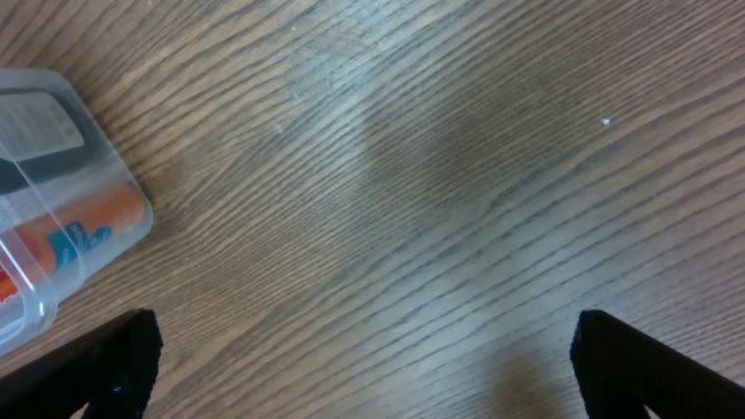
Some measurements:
Prompt: Identify whether the container at (x=34, y=177) is left or right of the gripper in the image.
Response: left

Prompt: Identify whether the bottle at (x=7, y=129) is left or right of the gripper in the image.
Response: left

Prompt: What's the approach distance from the fingertips to the bottle at (x=7, y=129)? Answer in centimetres. A rough figure will do. Digits only.
Response: 12

